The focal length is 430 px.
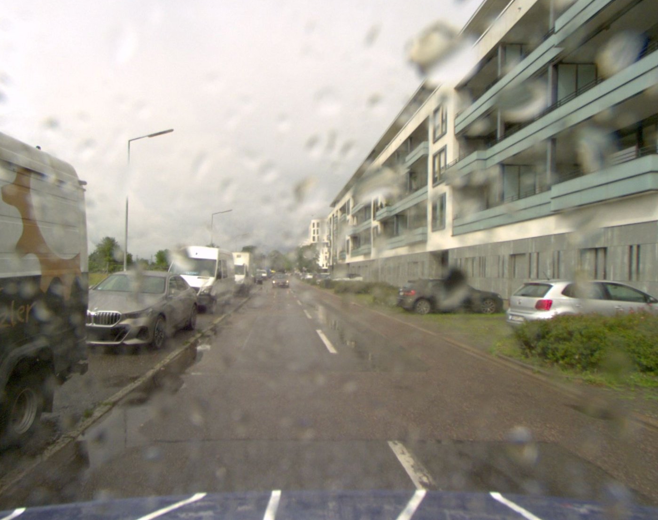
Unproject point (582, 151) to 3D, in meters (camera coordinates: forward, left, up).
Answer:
(23.37, -12.40, 5.36)

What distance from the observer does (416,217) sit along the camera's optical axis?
4736cm

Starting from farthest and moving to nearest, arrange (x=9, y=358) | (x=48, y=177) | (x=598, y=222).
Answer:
(x=598, y=222) > (x=48, y=177) > (x=9, y=358)

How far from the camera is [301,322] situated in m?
13.8

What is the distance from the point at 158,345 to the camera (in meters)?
7.81

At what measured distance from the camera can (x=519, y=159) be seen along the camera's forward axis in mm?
24951

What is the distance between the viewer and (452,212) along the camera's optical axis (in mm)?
31834

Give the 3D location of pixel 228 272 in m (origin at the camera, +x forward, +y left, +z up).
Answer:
(18.97, 4.64, -0.57)

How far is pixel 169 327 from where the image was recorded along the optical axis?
8575mm

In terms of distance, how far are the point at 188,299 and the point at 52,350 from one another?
6469 mm

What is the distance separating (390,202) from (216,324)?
125 feet

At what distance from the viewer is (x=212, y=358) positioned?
319 inches

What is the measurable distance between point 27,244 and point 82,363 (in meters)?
1.65

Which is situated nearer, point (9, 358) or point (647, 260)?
point (9, 358)

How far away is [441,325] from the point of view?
557 inches

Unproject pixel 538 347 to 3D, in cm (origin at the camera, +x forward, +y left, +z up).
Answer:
(778, -351, -152)

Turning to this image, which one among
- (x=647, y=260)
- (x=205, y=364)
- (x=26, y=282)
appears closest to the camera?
(x=26, y=282)

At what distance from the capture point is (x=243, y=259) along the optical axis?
1105 inches

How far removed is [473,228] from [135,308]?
81.5 feet

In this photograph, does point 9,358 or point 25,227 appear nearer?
point 9,358

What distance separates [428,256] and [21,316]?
3511cm

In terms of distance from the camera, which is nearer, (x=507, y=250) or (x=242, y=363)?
(x=242, y=363)

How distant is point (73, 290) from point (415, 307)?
1389cm
